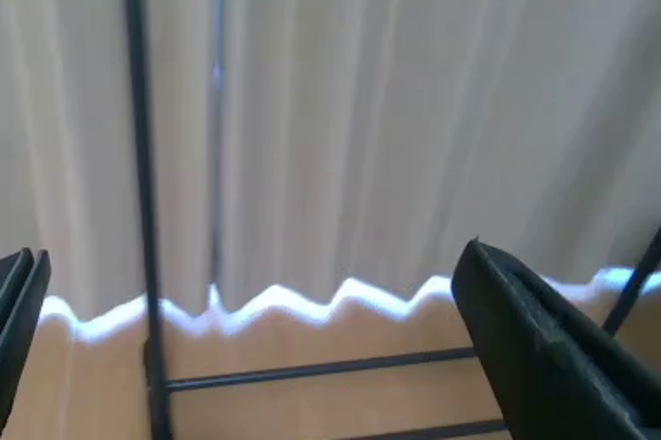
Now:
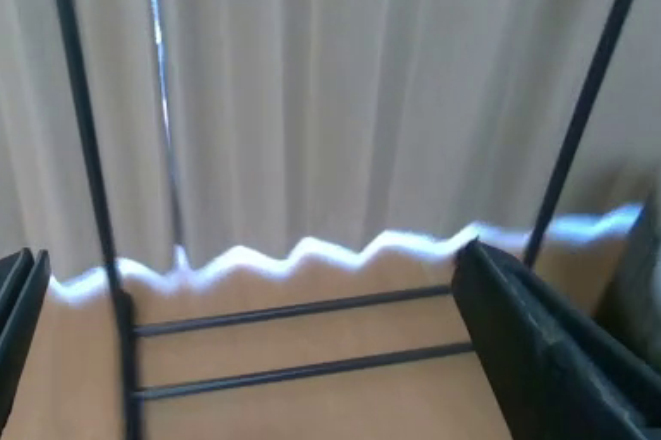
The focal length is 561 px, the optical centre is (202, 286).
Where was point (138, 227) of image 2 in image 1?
[173, 263]
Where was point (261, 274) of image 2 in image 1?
[301, 320]
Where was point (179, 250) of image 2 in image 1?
[212, 287]
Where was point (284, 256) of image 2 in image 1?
[326, 301]
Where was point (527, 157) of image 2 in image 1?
[601, 210]
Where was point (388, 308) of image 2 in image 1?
[444, 369]
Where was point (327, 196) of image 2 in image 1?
[379, 242]
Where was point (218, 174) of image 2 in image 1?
[265, 213]
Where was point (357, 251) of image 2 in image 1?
[407, 298]
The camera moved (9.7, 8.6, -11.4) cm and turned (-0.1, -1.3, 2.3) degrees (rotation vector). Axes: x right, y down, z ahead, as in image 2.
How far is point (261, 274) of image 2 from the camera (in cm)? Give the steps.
Same point in image 1: (301, 320)
Lens distortion: small
With the camera's turn undone = (301, 320) rotated by (0.1, 1.3, -2.3) degrees = (315, 315)
Shift in x = 315 - 261 = 54 px
Pixels from centre = 315 - 202 = 113 px
Depth = (focal length × move right - pixels from centre × move ahead) / shift = (561 × 9.7 - 113 × (-11.4)) / 54 = (5441.7 - (-1288.2)) / 54 = 6729.9 / 54 = 124.6 cm
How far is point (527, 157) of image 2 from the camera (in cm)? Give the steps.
Same point in image 1: (601, 210)
Lens distortion: too large to triangulate
Depth by eye ≈ 109.8 cm
